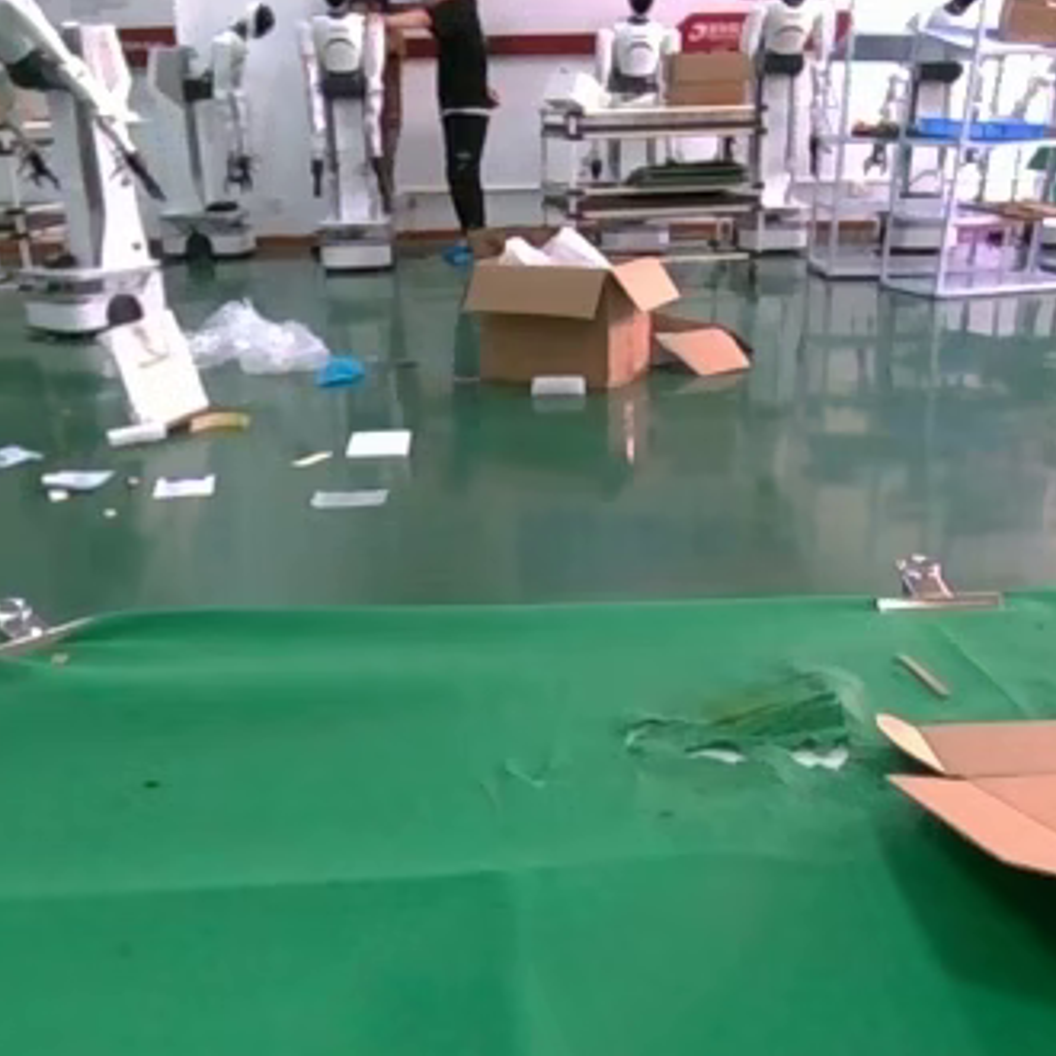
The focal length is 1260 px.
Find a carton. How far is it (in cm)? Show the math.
Pixel: (705, 75)
Opposite edges: (670, 80), (753, 80)
Apparent size = 753 - 670 = 83 px
Physical size ≈ 32.0 cm
Depth = focal length * physical size / apparent size = 1260 * 32.0 / 83 = 485.8 cm
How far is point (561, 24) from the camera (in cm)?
520.3
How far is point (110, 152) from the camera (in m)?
4.40
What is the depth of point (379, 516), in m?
2.92
